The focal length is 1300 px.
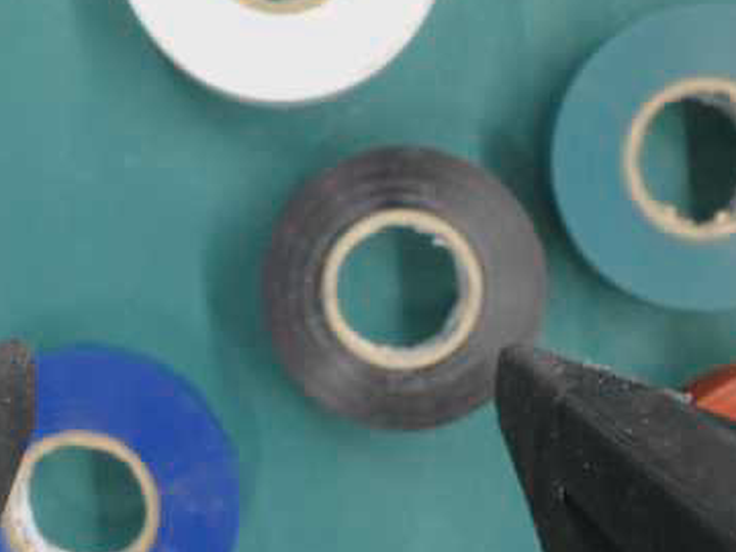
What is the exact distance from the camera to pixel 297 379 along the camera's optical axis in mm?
304

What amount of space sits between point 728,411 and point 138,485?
0.14 meters

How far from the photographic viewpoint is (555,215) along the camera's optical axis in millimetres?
326

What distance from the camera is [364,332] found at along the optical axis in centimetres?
32.4

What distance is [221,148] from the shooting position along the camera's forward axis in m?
0.32

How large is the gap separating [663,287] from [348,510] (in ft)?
0.31

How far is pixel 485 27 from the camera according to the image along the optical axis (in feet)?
1.06

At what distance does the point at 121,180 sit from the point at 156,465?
0.232 feet

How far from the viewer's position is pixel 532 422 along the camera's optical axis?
14.5cm

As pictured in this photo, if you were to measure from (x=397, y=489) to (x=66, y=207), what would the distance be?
0.355 feet

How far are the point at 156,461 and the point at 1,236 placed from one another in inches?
2.71

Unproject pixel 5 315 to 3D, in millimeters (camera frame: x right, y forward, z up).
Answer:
(-90, 317, -10)

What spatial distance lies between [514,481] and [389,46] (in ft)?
0.37

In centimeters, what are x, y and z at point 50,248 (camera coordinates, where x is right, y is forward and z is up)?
(-7.8, 31.7, 0.7)

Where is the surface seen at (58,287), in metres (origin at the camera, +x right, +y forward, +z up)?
(-0.077, 0.318, -0.003)

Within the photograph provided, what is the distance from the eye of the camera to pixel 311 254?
0.999 ft

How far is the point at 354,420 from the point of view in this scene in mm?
305

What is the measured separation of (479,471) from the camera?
32.7cm
